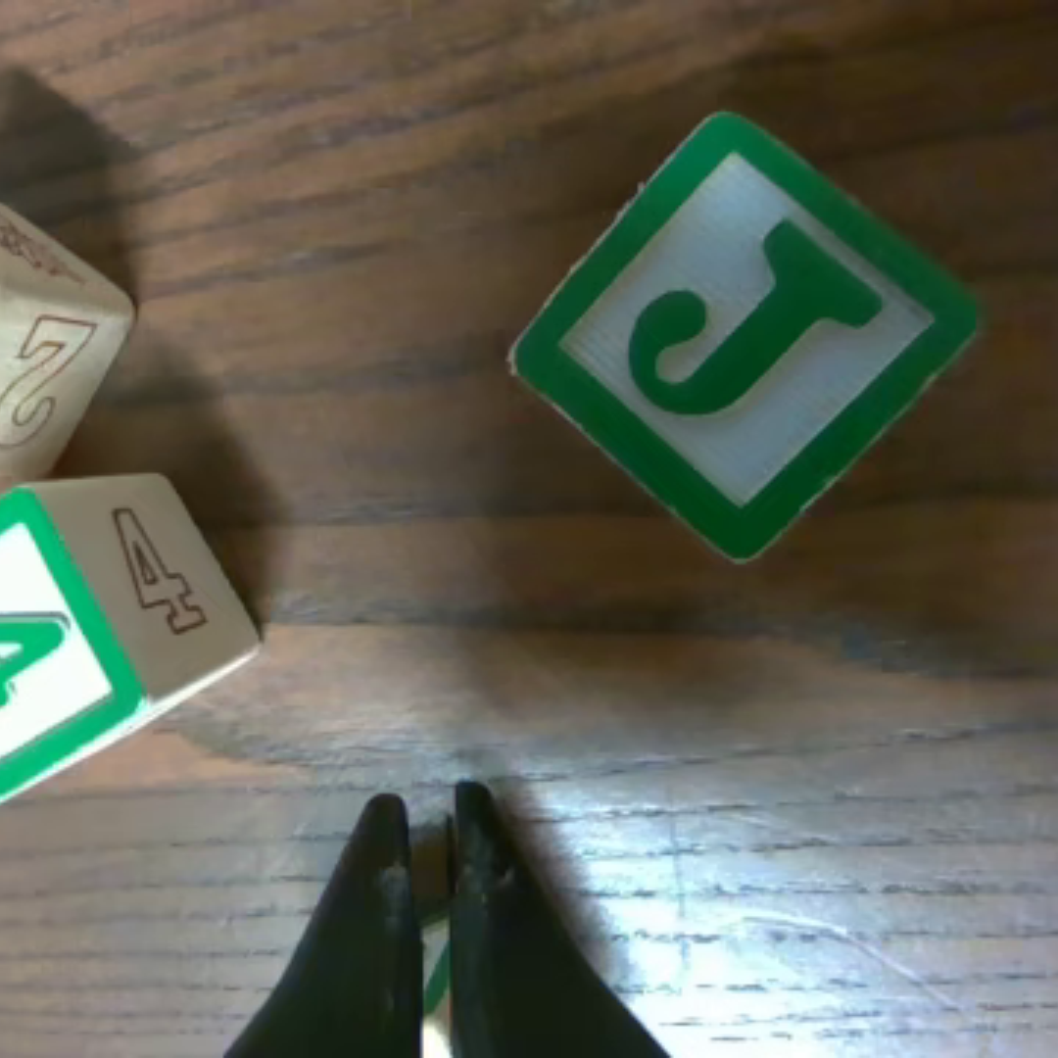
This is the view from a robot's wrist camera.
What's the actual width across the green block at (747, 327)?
The physical width of the green block at (747, 327) comes out to 3.0 centimetres.
